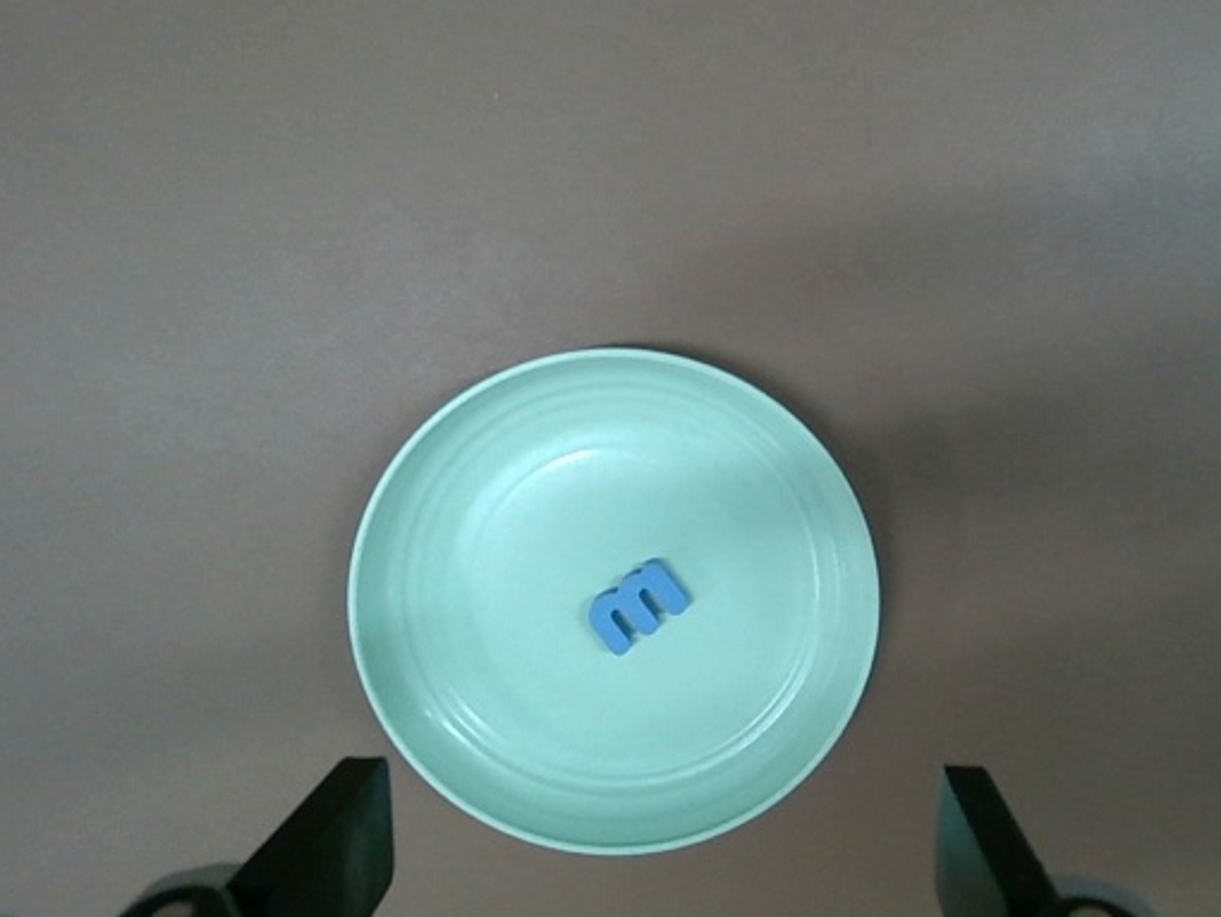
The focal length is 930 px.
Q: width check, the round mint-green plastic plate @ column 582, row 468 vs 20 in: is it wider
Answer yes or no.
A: No
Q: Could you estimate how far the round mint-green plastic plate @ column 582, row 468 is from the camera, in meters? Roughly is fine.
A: 0.36
